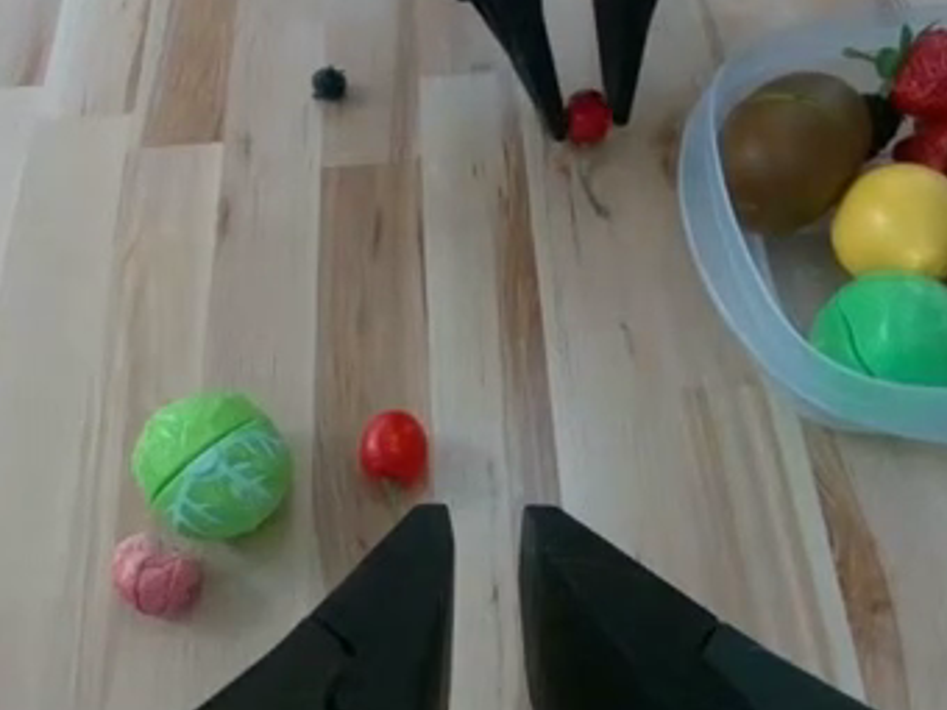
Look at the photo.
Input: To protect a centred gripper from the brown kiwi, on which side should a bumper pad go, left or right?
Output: right
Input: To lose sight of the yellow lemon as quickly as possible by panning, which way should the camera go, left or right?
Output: left
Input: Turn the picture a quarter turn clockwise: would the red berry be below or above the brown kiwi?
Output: above
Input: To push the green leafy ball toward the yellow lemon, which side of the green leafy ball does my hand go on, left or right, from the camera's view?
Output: left
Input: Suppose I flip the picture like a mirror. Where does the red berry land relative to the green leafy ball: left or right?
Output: left
